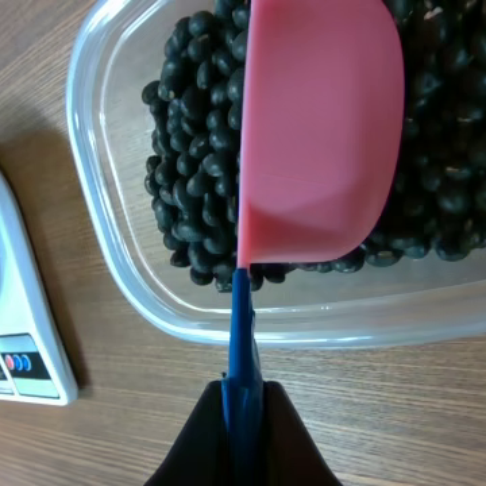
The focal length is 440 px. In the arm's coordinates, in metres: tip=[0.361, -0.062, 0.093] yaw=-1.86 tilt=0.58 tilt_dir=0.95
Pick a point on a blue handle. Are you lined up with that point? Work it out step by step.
Blue handle: at (243, 382)
Going straight down, the gripper lands at: (307, 344)
Error right in the image ~ 0.007 m, after correcting for the viewing angle (in raw pixels, the point is left of the landing spot)
Error up in the image ~ 0.015 m, after correcting for the viewing angle (in raw pixels, the point is below the landing spot)
Image right, in the arm's axes = (cos(yaw), sin(yaw)) = (cos(-1.86), sin(-1.86)) = (-0.285, -0.958)
Image up, in the arm's axes = (-sin(yaw), cos(yaw)) = (0.958, -0.285)
Move = error right * image right + error up * image up = 0.007 * (-0.285, -0.958) + 0.015 * (0.958, -0.285) = (0.012, -0.011) m
Goal = tip + move = (0.361, -0.062) + (0.012, -0.011) = (0.373, -0.073) m
Length of the move = sqrt(0.012**2 + (-0.011)**2) = 0.016 m
Lined up (within 0.02 m)? 0.016 < 0.02, so yes
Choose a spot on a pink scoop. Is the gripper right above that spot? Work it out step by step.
Pink scoop: at (324, 62)
Going straight down, the gripper lands at: (307, 344)
Error right in the image ~ 0.002 m
Error up in the image ~ 0.073 m
Image right, in the arm's axes = (cos(yaw), sin(yaw)) = (cos(-1.86), sin(-1.86)) = (-0.285, -0.958)
Image up, in the arm's axes = (-sin(yaw), cos(yaw)) = (0.958, -0.285)
Move = error right * image right + error up * image up = 0.002 * (-0.285, -0.958) + 0.073 * (0.958, -0.285) = (0.069, -0.023) m
Goal = tip + move = (0.361, -0.062) + (0.069, -0.023) = (0.430, -0.085) m
Length of the move = sqrt(0.069**2 + (-0.023)**2) = 0.073 m
Lined up (within 0.02 m)? 0.073 >= 0.02, so no
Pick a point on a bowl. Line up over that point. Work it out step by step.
Bowl: at (423, 301)
Going straight down, the gripper lands at: (307, 344)
Error right in the image ~ 0.028 m
Error up in the image ~ 0.018 m
Image right, in the arm's axes = (cos(yaw), sin(yaw)) = (cos(-1.86), sin(-1.86)) = (-0.285, -0.958)
Image up, in the arm's axes = (-sin(yaw), cos(yaw)) = (0.958, -0.285)
Move = error right * image right + error up * image up = 0.028 * (-0.285, -0.958) + 0.018 * (0.958, -0.285) = (0.009, -0.032) m
Goal = tip + move = (0.361, -0.062) + (0.009, -0.032) = (0.370, -0.094) m
Length of the move = sqrt(0.009**2 + (-0.032)**2) = 0.033 m
Lined up already (within 0.02 m)? 0.033 >= 0.02, so no
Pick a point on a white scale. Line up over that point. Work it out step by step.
White scale: at (6, 336)
Going straight down, the gripper lands at: (307, 344)
Error right in the image ~ -0.275 m
Error up in the image ~ -0.096 m
Image right, in the arm's axes = (cos(yaw), sin(yaw)) = (cos(-1.86), sin(-1.86)) = (-0.285, -0.958)
Image up, in the arm's axes = (-sin(yaw), cos(yaw)) = (0.958, -0.285)
Move = error right * image right + error up * image up = -0.275 * (-0.285, -0.958) + (-0.096) * (0.958, -0.285) = (-0.014, 0.291) m
Goal = tip + move = (0.361, -0.062) + (-0.014, 0.291) = (0.347, 0.229) m
Length of the move = sqrt((-0.014)**2 + 0.291**2) = 0.291 m
Lined up already (within 0.02 m)? 0.291 >= 0.02, so no
